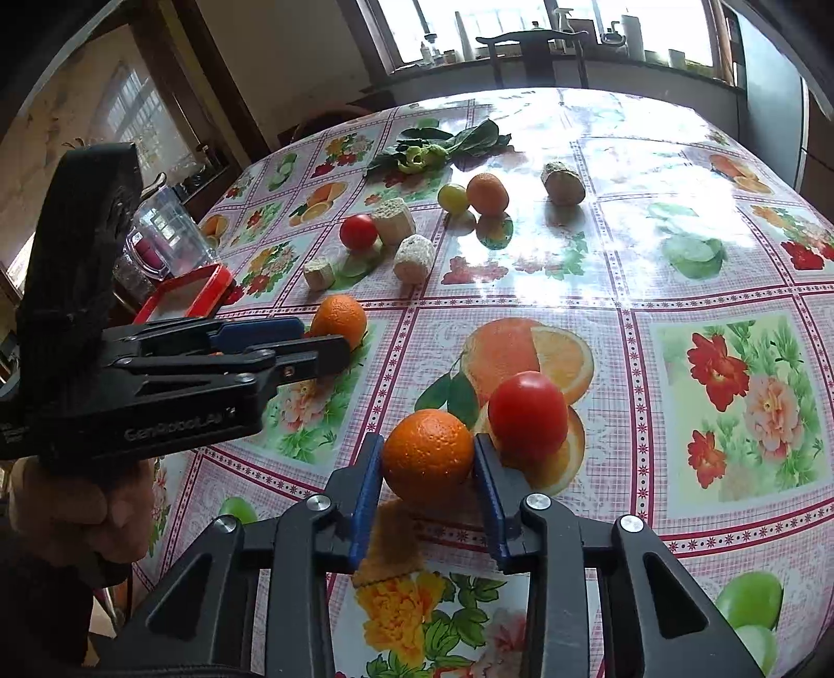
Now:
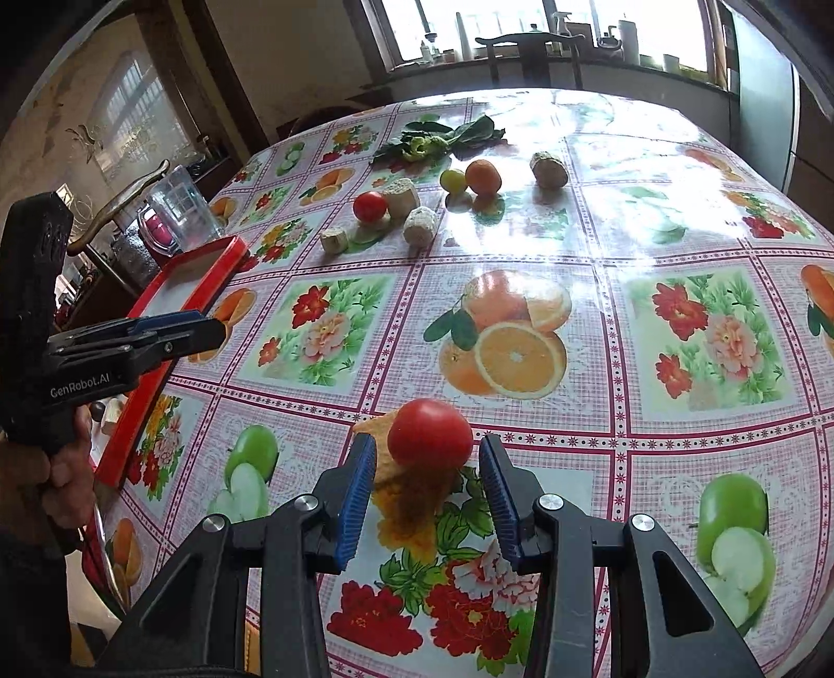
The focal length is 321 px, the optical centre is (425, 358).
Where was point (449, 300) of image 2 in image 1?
[445, 360]
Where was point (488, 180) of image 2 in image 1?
[492, 198]
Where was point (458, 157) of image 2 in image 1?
[460, 168]
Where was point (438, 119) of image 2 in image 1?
[438, 124]
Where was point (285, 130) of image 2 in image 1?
[287, 136]
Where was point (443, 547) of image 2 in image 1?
[432, 654]
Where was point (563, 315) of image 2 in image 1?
[583, 383]
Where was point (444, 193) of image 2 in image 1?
[443, 213]
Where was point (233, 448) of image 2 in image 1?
hidden
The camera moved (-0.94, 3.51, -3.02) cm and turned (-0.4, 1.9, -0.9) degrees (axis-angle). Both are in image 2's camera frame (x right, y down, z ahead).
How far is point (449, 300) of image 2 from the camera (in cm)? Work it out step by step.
In image 1: (445, 360)
Lens distortion: small
Without the rotation = (445, 360) rotated by (0.4, -1.9, 0.9) degrees = (434, 358)
Shift in y = 358 - 300 = 58 px
Pixels from centre = 358 - 358 = 0 px
Depth = (focal length × move down - pixels from centre × move ahead) / shift = (321 × 3.51 - 0 × (-3.02)) / 58 = (1126.71 - 0) / 58 = 1126.71 / 58 = 19.4 cm
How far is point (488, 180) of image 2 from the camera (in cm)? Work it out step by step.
In image 1: (492, 198)
Lens distortion: too large to triangulate
Depth ≈ 24.4 cm
